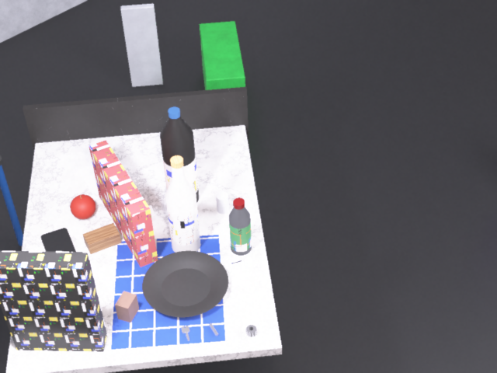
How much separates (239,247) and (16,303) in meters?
0.586

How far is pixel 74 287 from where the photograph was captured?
1770 millimetres

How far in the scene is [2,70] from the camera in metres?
4.295

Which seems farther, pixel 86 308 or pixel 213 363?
pixel 213 363

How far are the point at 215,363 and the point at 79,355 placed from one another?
1067 mm

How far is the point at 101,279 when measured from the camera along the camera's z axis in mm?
2094

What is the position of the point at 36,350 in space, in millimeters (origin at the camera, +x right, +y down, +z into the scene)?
(-500, 386, 1935)

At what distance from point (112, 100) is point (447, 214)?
164.5cm

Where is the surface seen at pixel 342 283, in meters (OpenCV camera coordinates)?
(0.366, 0.375, 3.183)

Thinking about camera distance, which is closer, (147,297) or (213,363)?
(147,297)

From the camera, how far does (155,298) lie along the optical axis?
2030 millimetres

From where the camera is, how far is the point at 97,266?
2.128 m

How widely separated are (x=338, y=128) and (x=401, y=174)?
1.359 feet

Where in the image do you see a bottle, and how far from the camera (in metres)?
(240, 228), 2.072 metres

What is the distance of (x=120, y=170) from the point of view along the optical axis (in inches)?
83.15

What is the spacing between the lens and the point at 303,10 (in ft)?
15.270

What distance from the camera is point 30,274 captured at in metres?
1.747

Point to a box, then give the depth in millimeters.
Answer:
[123, 203], 2024 millimeters

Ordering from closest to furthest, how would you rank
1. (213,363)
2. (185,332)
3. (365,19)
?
(185,332) < (213,363) < (365,19)
